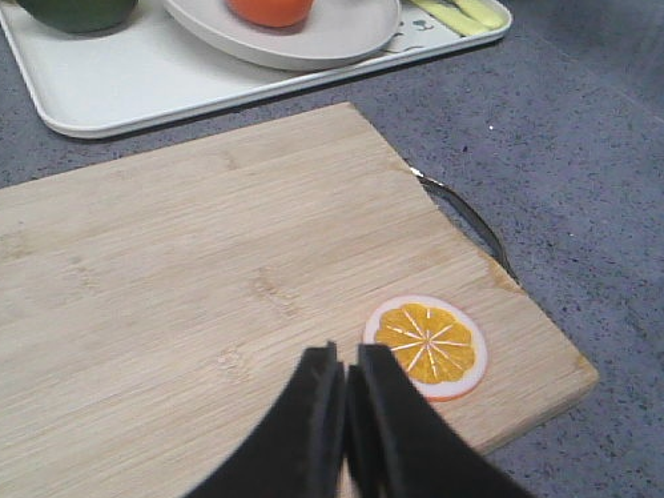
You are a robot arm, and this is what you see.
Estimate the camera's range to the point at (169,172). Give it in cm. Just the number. 38
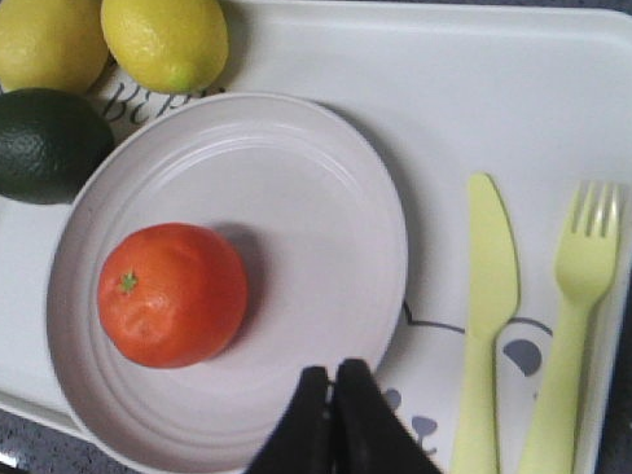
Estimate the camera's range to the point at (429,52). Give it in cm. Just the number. 34
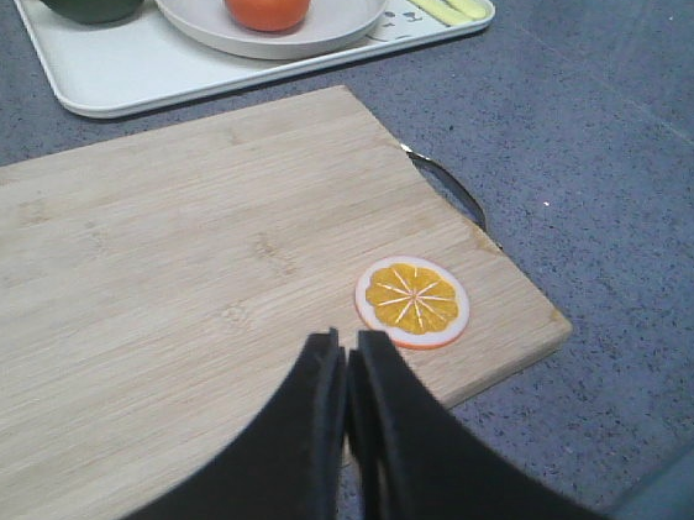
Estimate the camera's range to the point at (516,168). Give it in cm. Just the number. 42
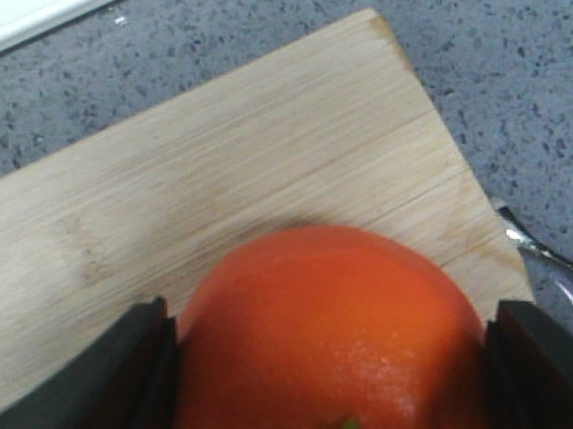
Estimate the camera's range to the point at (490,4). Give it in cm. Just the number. 20
